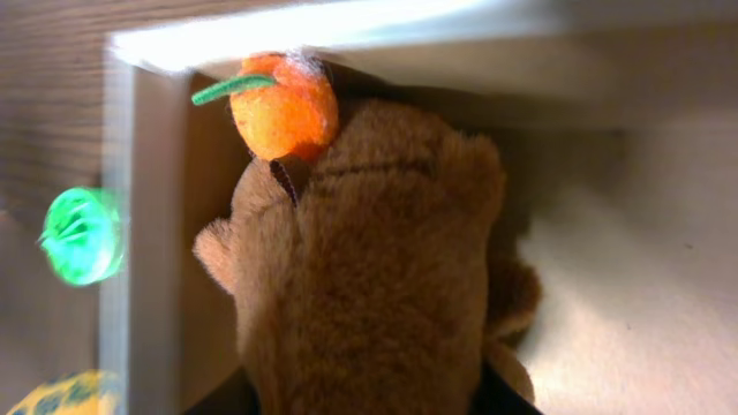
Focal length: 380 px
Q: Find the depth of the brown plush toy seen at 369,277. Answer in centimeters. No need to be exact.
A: 7 centimeters, roughly.
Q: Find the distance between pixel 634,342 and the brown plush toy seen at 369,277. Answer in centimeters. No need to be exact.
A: I'd say 11 centimeters.
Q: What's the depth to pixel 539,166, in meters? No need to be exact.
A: It's 0.14 meters away.
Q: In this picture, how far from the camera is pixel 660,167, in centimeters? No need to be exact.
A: It's 12 centimeters away.
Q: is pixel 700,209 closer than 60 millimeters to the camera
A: nope
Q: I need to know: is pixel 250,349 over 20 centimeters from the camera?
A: nope
